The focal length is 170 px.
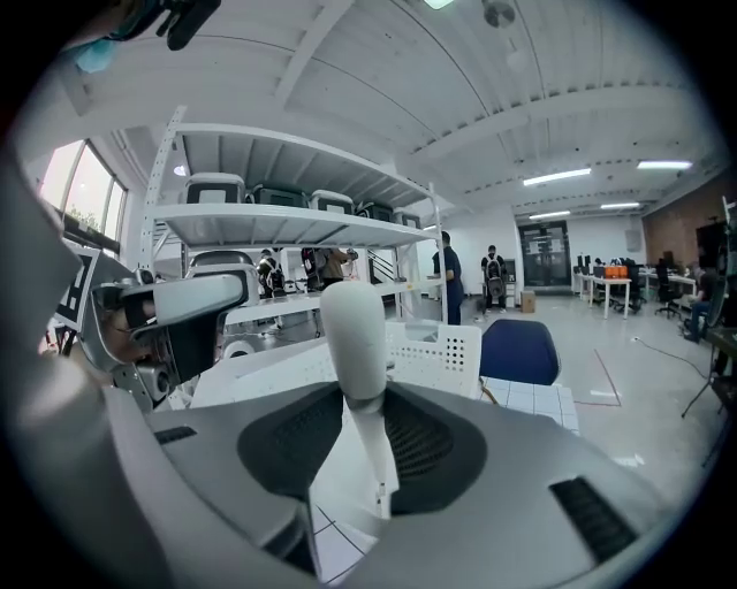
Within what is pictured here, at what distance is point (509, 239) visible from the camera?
10.458 ft

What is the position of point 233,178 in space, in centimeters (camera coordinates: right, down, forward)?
(-63.2, -53.0, 59.0)

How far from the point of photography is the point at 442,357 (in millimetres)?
333

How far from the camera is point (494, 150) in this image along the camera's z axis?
69.41 inches

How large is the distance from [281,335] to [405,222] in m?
2.91

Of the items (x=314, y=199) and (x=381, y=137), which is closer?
(x=314, y=199)

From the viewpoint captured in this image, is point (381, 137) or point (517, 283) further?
point (517, 283)

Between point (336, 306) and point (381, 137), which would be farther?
point (381, 137)

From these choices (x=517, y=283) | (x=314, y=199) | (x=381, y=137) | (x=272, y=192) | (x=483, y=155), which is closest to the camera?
(x=272, y=192)

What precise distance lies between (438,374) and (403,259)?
5.490 ft

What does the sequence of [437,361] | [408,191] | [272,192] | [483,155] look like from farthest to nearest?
1. [483,155]
2. [408,191]
3. [272,192]
4. [437,361]

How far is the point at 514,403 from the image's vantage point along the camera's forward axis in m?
0.30

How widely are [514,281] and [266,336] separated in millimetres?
5182

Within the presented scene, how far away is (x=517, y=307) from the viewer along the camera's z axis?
10.017 feet

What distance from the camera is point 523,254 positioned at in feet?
11.19

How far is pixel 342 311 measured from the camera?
0.274 ft

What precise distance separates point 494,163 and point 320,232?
3.08m

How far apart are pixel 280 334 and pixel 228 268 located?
288.7cm

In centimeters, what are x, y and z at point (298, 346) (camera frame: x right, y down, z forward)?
(-48.1, 35.9, 109.4)

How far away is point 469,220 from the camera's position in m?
3.76

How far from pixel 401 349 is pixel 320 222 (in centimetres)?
77.4

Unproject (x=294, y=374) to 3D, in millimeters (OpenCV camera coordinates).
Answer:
(-126, 134, 259)

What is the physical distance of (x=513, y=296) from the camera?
306.8 cm
